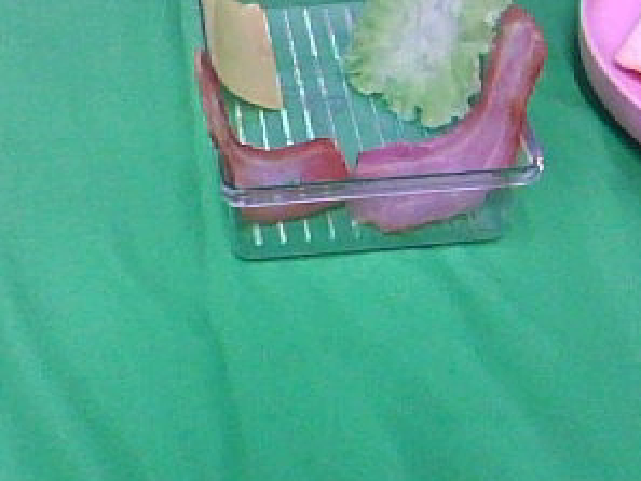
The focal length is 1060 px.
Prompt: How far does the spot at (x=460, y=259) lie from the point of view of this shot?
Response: 18.5 in

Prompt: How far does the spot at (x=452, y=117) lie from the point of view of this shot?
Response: 20.2 in

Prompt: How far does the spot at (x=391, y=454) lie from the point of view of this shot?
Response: 16.0 in

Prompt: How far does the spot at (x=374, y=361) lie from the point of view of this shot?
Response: 17.1 in

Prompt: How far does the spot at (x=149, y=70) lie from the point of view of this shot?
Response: 21.2 in

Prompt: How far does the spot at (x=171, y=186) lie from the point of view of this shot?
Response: 19.2 in

